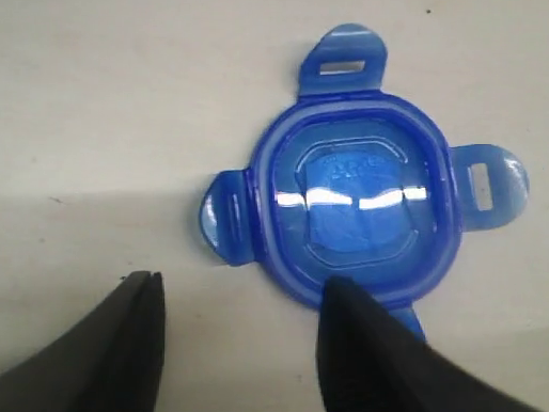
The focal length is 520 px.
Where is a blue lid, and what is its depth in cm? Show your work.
Position in the image: (358, 222)
Edge pixels: (270, 124), (451, 264)
Size in the image = √((451 − 270)² + (264 − 124)²) = 229 px
Actual size ≈ 9.0 cm
Distance = focal length × actual size ÷ size in the image = 520 × 9.0 ÷ 229 = 20.4 cm
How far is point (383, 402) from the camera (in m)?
0.084
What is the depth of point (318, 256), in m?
0.202
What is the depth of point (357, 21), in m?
0.214
